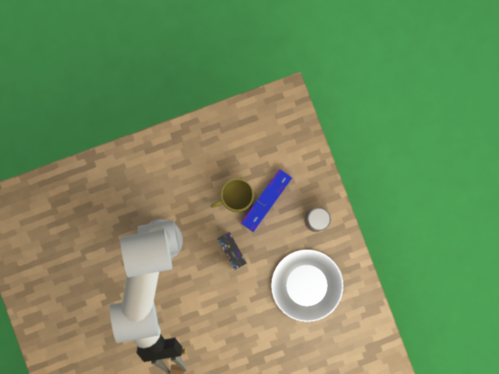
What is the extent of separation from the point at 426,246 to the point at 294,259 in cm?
109.7

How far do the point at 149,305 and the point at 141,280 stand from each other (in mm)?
92

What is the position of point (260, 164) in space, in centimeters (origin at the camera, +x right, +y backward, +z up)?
(3.3, -315.2, 6.7)

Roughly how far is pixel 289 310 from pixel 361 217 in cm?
104.6

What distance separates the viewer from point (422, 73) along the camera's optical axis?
13.516ft

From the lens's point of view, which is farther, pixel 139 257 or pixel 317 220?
pixel 317 220

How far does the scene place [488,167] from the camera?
13.455 feet

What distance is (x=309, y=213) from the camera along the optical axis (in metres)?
3.026

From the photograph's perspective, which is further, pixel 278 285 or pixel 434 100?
pixel 434 100

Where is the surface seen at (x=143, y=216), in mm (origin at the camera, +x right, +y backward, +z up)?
(-307, -3136, -87)

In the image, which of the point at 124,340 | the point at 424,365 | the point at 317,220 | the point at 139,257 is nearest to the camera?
the point at 139,257

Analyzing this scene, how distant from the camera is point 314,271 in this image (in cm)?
313.1

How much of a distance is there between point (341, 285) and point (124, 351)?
65.1 centimetres

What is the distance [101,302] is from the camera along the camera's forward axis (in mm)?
3117

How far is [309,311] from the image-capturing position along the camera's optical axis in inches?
122.70

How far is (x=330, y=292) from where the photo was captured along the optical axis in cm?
312.3

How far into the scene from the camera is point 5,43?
4097 millimetres
